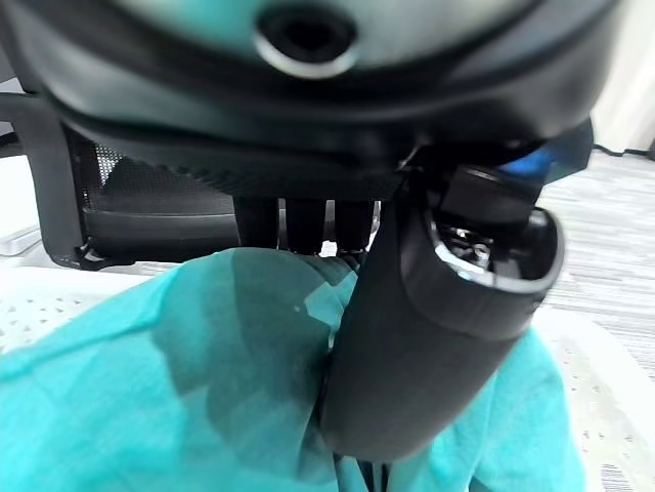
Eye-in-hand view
Which is farther out, the spot at pixel <214, 186> or the spot at pixel <579, 24>? spot at pixel <214, 186>
Find the distance between the spot at pixel <579, 24> and the spot at pixel <562, 408>. (Unit: mm) 123
Which object lies further away from the lens, the spot at pixel <85, 235> or the spot at pixel <349, 98>? spot at pixel <85, 235>
Who is nearer to the camera, the spot at pixel <419, 142> or the spot at pixel <562, 408>? spot at pixel <419, 142>
Say how far the spot at pixel <472, 233> is from the spot at pixel <214, 186>. (Unit: mm) 62
What's the camera's distance to the spot at pixel <472, 233> in mm? 61
